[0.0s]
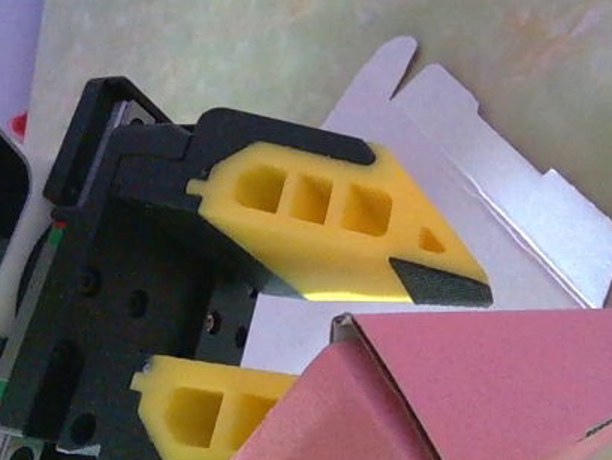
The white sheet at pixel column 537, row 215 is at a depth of 19.7 centimetres.
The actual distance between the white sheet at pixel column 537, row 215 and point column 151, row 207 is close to 13.2 centimetres.
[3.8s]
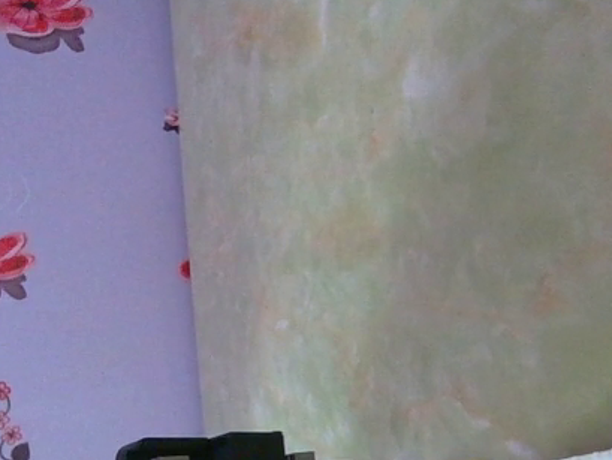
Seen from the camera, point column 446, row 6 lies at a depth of 22.0 centimetres.
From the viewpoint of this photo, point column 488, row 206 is 20.3 centimetres away.
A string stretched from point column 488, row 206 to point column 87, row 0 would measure 60.9 centimetres.
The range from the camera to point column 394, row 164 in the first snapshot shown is 12.6 centimetres.
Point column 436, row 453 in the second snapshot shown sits 24.0 centimetres from the camera.
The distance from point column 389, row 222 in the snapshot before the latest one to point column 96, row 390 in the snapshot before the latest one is 6.7 centimetres.
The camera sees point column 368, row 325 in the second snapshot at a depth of 28.9 centimetres.
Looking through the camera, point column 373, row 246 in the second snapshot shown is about 28.2 centimetres away.
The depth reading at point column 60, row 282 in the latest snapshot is 66.6 centimetres.
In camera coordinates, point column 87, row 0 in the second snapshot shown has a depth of 67.6 centimetres.
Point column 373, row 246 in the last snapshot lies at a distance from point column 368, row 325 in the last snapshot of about 4.1 centimetres.
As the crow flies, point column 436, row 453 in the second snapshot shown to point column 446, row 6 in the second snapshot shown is 18.0 centimetres.
